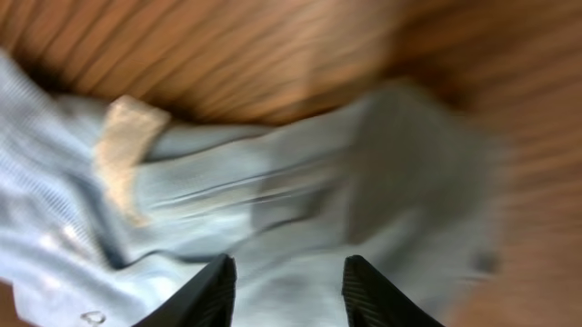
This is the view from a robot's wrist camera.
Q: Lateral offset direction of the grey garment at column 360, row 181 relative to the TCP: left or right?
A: Right, I think.
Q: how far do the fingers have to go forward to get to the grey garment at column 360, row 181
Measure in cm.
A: Estimated 3.2 centimeters.
